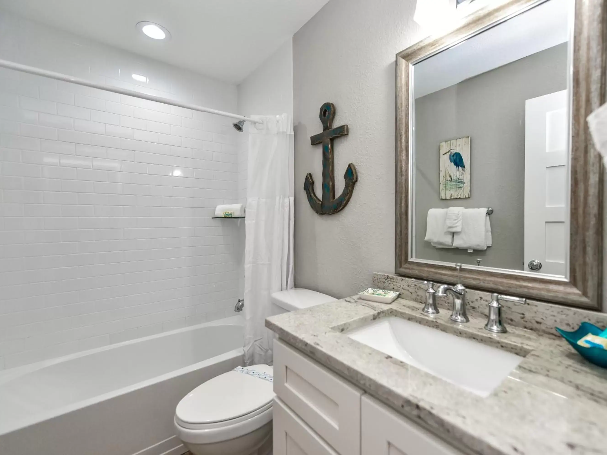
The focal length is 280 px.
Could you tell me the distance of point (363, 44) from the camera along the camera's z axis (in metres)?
1.39

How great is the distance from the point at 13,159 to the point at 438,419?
2.48 meters

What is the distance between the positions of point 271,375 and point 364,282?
0.69m

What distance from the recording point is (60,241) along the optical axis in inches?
75.3

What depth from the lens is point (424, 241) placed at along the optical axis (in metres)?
1.14

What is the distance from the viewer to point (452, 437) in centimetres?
47

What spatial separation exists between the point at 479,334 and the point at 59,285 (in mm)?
2379

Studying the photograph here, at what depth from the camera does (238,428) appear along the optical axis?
46.6 inches

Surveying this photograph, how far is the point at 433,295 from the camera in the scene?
99 cm

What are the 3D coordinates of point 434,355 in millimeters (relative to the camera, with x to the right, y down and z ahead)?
(426, 414, 890)

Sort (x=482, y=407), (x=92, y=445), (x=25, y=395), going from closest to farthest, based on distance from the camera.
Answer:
(x=482, y=407), (x=92, y=445), (x=25, y=395)

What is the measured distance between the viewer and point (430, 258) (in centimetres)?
112

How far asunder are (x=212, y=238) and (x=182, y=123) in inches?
38.1

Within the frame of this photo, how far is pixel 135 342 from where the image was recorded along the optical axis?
2093 millimetres

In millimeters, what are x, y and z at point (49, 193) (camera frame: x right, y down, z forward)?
(-1609, -219, 1877)

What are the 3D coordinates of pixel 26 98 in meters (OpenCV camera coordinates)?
(-1.69, -0.79, 1.81)

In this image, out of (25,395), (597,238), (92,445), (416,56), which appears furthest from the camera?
(25,395)

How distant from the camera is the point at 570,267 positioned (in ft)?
2.49

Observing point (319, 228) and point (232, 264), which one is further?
point (232, 264)

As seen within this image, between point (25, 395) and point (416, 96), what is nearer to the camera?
point (416, 96)

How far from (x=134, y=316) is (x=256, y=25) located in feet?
7.21

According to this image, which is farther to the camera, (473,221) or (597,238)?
(473,221)

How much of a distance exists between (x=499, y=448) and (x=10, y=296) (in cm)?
248
